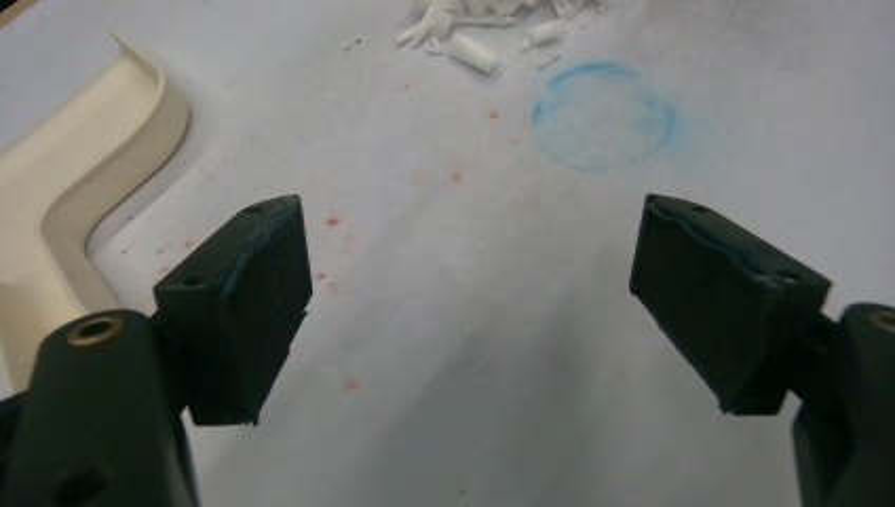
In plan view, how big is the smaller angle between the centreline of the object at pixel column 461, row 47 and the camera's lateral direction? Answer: 51 deg.
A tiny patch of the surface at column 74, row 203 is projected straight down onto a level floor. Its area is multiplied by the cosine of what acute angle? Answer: 89 deg.
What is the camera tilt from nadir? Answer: 32 deg.
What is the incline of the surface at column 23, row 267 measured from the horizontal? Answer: 4 deg.
